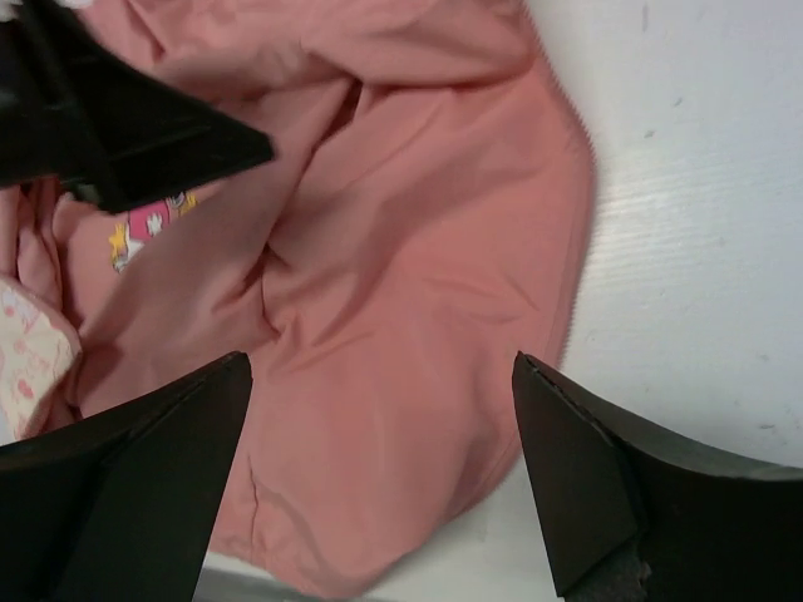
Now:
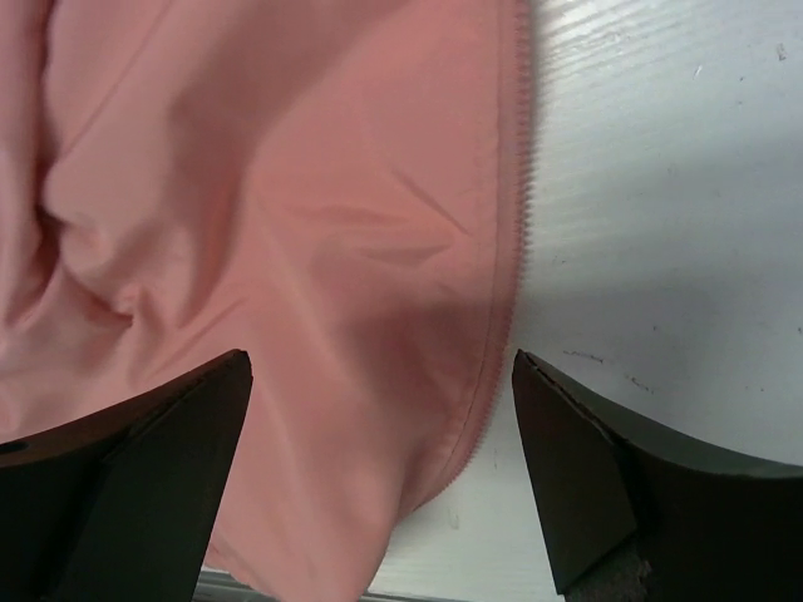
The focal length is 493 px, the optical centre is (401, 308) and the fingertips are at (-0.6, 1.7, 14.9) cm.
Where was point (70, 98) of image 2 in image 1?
[315, 187]
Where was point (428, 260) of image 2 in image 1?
[507, 324]
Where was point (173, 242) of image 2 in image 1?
[339, 285]
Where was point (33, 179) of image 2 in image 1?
[271, 229]
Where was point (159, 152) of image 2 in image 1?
[362, 227]
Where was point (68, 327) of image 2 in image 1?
[243, 326]
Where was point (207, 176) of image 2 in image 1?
[380, 248]
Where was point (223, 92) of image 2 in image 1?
[411, 202]
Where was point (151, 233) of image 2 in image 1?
[332, 275]
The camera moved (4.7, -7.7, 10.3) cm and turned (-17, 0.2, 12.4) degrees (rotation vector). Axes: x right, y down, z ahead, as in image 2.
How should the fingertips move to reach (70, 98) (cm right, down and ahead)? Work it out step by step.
In image 1: (315, 187)
Lens distortion: small
Corrected for the turn = (315, 187) rotated by (17, -0.2, -12.4) degrees = (258, 41)
Disparity in x = 258 − 70 = 188 px
Pixels from centre = 258 − 401 = -143 px
Depth = (focal length × move right − pixels from centre × move ahead) / disparity = (493 × 4.7 − (-143) × 10.3) / 188 = (2317.1 − (-1472.9)) / 188 = 3790 / 188 = 20.2 cm
Right of the camera ≈ -13.8 cm
Down from the camera ≈ -8.7 cm
Offset = (right, down, depth) − fingertips = (-13.8, -8.7, 20.2) − (-0.6, 1.7, 14.9) = (-13.2, -10.4, 5.3) cm
Between the fingers? no
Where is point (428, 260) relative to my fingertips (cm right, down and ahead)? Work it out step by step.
In image 1: (507, 324)
Lens distortion: small
Corrected for the turn = (507, 324) rotated by (17, -0.2, -12.4) degrees = (494, 151)
Disparity in y = 151 − 260 = -109 px
Pixels from centre = 151 − 308 = -157 px
Depth = (focal length × move down − pixels from centre × move ahead) / disparity = (493 × (-7.7) − (-157) × 10.3) / (-109) = (-3796.1 − (-1617.1)) / (-109) = -2179 / (-109) = 20.0 cm
Right of the camera = (x − centre x) × depth / focal length = (428 − 401) × 20.0 / 493 = 1.1 cm
Down from the camera = (y − centre y) × depth / focal length = (260 − 308) × 20.0 / 493 = -1.9 cm
Offset = (right, down, depth) − fingertips = (1.1, -1.9, 20.0) − (-0.6, 1.7, 14.9) = (1.7, -3.6, 5.1) cm
Between the fingers? no
